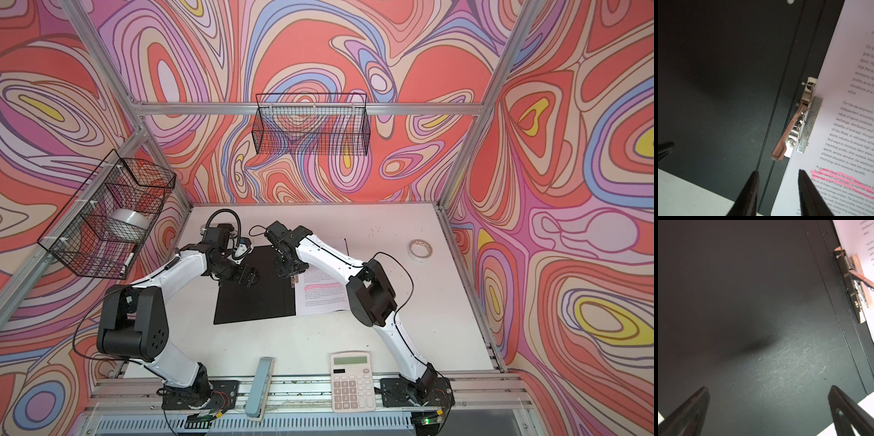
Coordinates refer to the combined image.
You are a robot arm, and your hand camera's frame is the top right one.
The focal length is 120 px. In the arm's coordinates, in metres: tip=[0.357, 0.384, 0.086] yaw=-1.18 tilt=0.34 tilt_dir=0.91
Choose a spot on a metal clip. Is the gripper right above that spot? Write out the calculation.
Metal clip: pixel (805, 120)
Where the gripper would land: (779, 163)
Offset right in the image ≈ 0.026 m
Offset up in the image ≈ 0.025 m
Image right, in the arm's axes = (cos(yaw), sin(yaw)) = (cos(-1.18), sin(-1.18)) = (0.381, -0.925)
Image up, in the arm's axes = (-sin(yaw), cos(yaw)) = (0.925, 0.381)
Move = offset right * image right + offset up * image up = 0.026 * (0.381, -0.925) + 0.025 * (0.925, 0.381) = (0.033, -0.015) m
New position = tip + move = (0.357, 0.384) + (0.033, -0.015) = (0.390, 0.369) m
Distance to move = sqrt(0.033^2 + (-0.015)^2) = 0.036 m
Lined up (within 0.02 m)? 0.036 >= 0.02, so no
